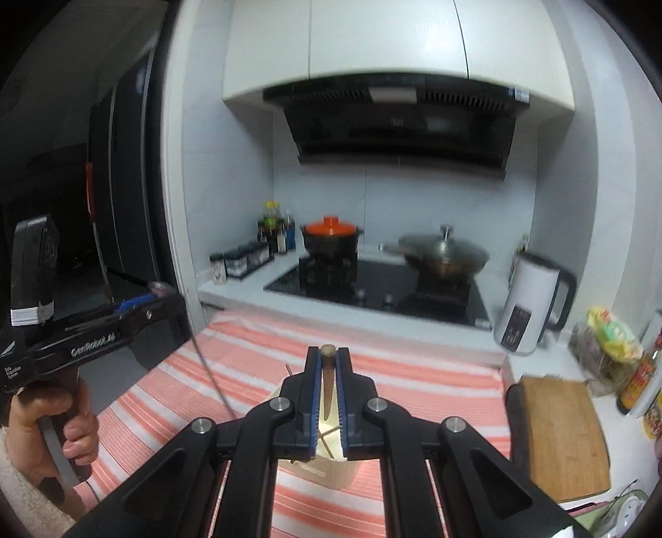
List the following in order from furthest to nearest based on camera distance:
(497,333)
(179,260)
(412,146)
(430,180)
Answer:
1. (430,180)
2. (412,146)
3. (179,260)
4. (497,333)

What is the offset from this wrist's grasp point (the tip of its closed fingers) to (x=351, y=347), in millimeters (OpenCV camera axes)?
(64, 124, 523)

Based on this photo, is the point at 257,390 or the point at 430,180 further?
the point at 430,180

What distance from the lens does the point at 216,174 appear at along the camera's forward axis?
0.848 metres

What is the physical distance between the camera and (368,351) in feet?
2.087

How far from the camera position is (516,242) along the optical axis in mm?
889

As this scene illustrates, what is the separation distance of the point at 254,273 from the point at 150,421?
0.700 m

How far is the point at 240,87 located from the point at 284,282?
30.94 inches

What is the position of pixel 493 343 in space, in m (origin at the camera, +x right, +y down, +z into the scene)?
(0.451, 0.156, 0.568)

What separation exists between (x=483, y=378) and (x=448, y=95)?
2.690ft

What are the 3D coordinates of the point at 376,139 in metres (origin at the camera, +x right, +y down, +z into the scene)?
(0.189, -0.558, 0.840)

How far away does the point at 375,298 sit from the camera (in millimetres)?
808

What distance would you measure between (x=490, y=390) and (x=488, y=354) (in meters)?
0.103

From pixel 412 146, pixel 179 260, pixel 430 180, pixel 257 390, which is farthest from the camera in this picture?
pixel 430 180

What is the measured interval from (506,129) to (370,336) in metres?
0.853

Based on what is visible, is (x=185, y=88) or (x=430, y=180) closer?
(x=185, y=88)

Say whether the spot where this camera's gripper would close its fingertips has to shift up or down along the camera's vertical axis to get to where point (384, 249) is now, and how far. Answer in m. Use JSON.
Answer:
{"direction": "up", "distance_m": 0.122}

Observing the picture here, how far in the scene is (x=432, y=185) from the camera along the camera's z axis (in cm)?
95.9

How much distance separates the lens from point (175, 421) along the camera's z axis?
41.3 cm

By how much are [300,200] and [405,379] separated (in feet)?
3.196

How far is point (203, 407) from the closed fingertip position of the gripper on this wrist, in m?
0.483

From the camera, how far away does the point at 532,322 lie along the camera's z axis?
470mm

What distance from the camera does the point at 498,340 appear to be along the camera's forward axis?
56.1 centimetres

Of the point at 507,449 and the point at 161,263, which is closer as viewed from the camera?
the point at 507,449

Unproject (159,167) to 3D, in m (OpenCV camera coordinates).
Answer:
(-0.544, -0.386, 0.633)

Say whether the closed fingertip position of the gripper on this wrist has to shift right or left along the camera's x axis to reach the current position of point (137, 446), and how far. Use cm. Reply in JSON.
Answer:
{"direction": "left", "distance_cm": 38.7}

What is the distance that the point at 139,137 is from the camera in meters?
0.642
